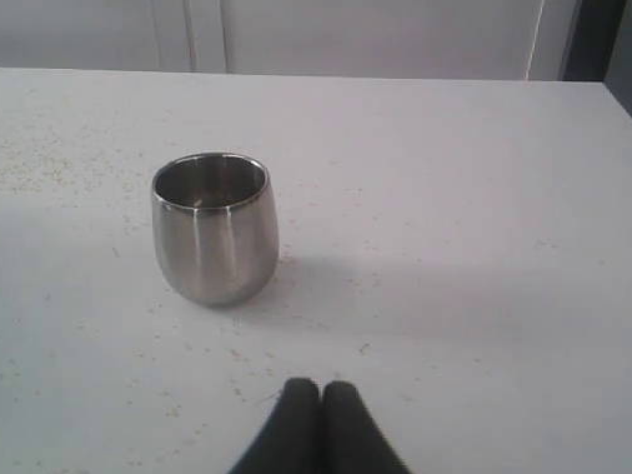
Jaw opening for the steel cup located at column 212, row 229?
A) 338 millimetres
B) 157 millimetres
C) 73 millimetres
D) 34 millimetres
C
How far into the scene is the steel cup located at column 212, row 229, counting from the camera?
A) 239 millimetres
B) 755 millimetres
C) 515 millimetres
D) 351 millimetres
D
